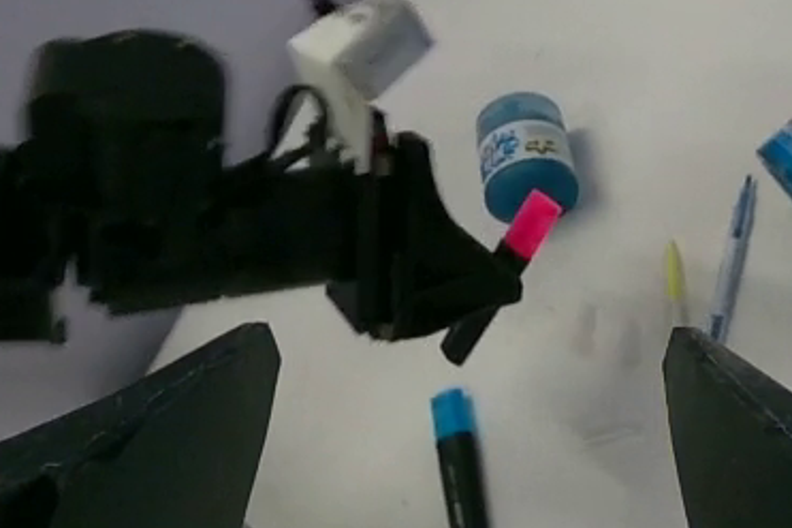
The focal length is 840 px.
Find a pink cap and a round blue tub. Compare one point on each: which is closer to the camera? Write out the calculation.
Pink cap: pixel (519, 240), depth ~ 43.6 cm
Round blue tub: pixel (526, 152), depth ~ 54.5 cm
Depths: 43.6 < 54.5
Answer: pink cap
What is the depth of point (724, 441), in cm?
10.9
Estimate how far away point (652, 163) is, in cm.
55.7
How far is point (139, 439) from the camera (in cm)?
9.6
